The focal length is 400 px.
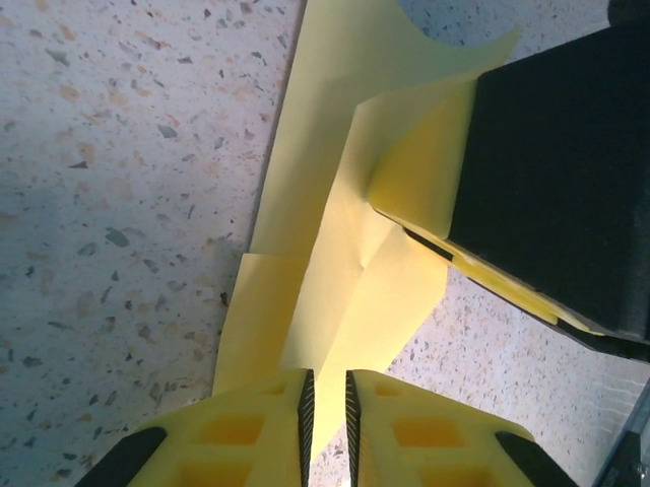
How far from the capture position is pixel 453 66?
0.17 metres

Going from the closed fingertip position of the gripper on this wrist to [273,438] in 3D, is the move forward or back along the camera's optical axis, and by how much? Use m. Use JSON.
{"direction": "back", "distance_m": 0.032}

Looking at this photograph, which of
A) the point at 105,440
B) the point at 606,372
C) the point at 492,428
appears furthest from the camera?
the point at 606,372

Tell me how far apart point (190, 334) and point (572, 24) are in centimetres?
31.2

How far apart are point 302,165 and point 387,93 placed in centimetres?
4.6

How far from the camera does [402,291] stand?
0.486ft

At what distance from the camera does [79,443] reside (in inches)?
3.15

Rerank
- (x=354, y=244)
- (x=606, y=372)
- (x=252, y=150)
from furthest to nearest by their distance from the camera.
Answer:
1. (x=606, y=372)
2. (x=354, y=244)
3. (x=252, y=150)

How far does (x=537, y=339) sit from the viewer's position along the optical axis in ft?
0.78

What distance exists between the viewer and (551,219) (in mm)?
73

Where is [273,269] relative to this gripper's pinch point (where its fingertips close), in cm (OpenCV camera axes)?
(-1.5, -2.7, 1.7)

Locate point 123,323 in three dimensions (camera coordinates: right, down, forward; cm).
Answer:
(-4.4, 1.7, 8.5)

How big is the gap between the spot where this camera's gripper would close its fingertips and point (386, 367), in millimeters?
56

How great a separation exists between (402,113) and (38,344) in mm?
118

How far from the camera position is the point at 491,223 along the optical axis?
0.08 metres

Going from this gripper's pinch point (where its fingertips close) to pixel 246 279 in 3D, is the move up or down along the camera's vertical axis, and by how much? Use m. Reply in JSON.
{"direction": "up", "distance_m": 0.025}

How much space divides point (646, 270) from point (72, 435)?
111 mm

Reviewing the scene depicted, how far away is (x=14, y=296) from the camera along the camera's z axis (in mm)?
72

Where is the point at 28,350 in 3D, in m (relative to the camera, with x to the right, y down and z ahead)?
(-0.056, 0.020, 0.074)

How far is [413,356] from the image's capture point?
0.15 meters

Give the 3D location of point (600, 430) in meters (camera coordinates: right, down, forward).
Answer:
(0.239, 0.163, 0.339)

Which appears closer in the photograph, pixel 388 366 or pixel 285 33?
pixel 285 33

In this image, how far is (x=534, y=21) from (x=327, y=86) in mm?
174

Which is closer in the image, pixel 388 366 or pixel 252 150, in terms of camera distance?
pixel 252 150

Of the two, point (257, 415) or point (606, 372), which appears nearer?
point (257, 415)

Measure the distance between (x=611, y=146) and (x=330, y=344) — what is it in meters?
0.09

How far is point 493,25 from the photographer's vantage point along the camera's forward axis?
190 mm
